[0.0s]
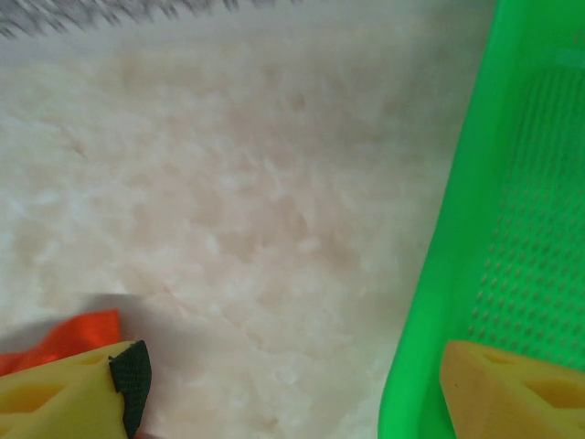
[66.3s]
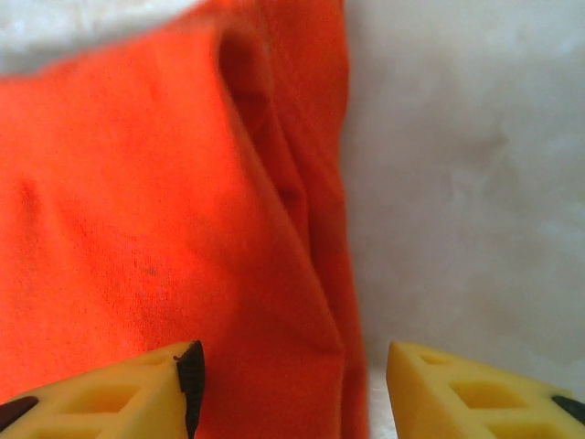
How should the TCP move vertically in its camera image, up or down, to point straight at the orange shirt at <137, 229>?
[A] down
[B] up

B

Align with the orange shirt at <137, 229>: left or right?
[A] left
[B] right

A

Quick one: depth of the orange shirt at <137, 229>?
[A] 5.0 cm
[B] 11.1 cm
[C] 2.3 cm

B

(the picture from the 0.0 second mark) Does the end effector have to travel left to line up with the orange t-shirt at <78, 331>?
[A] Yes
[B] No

A

